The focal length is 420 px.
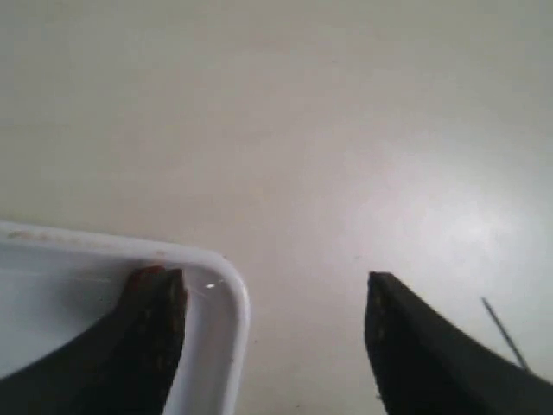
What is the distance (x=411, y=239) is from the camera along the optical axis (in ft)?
0.821

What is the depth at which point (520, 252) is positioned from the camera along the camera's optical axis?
0.308m

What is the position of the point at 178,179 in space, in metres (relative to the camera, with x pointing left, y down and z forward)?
(0.040, -0.004, 0.178)

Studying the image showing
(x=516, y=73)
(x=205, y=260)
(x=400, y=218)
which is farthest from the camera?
(x=516, y=73)

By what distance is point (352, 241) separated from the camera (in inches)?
8.92

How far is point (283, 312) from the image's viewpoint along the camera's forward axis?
0.204 meters

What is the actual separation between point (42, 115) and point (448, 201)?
0.226m

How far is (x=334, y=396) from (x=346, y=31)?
18.9 centimetres

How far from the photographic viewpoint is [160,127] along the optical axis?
174 millimetres

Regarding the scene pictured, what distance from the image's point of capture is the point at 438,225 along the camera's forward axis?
10.32 inches

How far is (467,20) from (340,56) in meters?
0.112

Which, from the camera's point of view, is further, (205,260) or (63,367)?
(205,260)

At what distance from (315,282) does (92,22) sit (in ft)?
0.494

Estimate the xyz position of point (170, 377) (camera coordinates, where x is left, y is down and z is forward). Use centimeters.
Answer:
(2.6, 4.7, 10.7)

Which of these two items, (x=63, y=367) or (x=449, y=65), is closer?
(x=63, y=367)

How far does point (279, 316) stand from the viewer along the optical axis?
20.2cm

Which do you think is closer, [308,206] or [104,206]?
[104,206]

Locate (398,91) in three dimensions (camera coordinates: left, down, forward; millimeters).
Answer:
(-71, -56, 245)

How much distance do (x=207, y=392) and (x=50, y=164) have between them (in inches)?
4.39

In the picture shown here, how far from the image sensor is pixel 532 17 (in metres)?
0.316

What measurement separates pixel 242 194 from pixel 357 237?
2.86 inches

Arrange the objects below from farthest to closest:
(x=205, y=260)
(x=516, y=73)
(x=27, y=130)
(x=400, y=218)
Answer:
(x=516, y=73) → (x=400, y=218) → (x=205, y=260) → (x=27, y=130)

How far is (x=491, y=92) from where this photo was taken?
0.952ft
